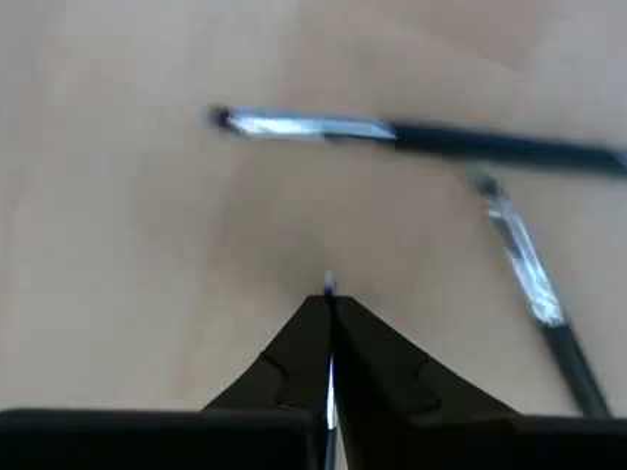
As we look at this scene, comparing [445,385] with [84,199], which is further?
[84,199]

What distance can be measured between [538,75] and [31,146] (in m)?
0.111

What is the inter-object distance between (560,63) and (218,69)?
0.070 m

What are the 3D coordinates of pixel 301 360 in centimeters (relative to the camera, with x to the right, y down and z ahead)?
(-0.2, 1.9, 7.3)

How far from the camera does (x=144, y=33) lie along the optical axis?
98mm

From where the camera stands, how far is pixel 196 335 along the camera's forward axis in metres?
0.118

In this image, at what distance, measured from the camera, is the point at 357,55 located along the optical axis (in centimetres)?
9.8

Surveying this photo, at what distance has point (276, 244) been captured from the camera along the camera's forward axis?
11.1 cm

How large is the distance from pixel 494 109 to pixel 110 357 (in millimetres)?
109

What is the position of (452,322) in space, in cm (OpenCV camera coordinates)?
(3.3, 2.1, 11.5)

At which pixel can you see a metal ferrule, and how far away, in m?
(292, 128), 0.102 m

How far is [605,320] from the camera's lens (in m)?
0.114

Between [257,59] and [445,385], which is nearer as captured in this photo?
[445,385]

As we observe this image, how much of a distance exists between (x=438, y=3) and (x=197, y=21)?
0.049 metres

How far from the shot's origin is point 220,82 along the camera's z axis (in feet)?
0.329

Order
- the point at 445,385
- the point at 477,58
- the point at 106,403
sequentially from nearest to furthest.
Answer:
the point at 445,385
the point at 477,58
the point at 106,403

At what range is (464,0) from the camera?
95 millimetres

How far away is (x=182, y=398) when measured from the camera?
0.406 ft
